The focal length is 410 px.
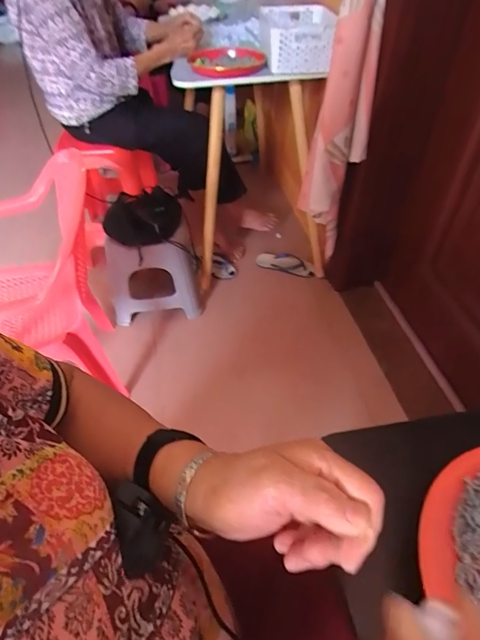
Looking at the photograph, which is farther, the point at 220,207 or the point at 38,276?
the point at 220,207

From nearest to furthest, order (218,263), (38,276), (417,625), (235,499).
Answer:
(417,625) → (235,499) → (38,276) → (218,263)

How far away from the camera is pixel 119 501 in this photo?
0.280 m

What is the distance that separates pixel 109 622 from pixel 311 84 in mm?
1243

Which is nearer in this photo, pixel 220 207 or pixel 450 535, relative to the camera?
pixel 450 535

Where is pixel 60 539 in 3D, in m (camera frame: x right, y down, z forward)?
(-0.094, 0.115, 0.214)

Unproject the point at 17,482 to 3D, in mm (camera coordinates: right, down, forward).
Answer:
(-120, 87, 220)

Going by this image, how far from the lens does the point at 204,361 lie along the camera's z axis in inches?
52.81

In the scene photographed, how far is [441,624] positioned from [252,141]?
223.5cm

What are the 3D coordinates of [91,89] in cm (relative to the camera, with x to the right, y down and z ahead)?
(-44.0, -68.2, 121.0)

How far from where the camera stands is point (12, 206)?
3.416 feet

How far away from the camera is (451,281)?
141.6 cm

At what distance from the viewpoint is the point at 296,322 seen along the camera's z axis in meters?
1.425

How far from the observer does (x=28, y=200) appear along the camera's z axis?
3.369 ft

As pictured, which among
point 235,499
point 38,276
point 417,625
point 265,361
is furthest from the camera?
point 265,361

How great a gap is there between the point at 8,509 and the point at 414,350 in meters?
1.522

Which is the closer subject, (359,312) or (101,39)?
(101,39)

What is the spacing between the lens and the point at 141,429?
1.123ft

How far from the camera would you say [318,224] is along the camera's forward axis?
58.33 inches

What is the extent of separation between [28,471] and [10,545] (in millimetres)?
41

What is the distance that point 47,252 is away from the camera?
1.426m

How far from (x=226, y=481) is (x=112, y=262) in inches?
46.69

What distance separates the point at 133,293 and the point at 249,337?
1.447ft
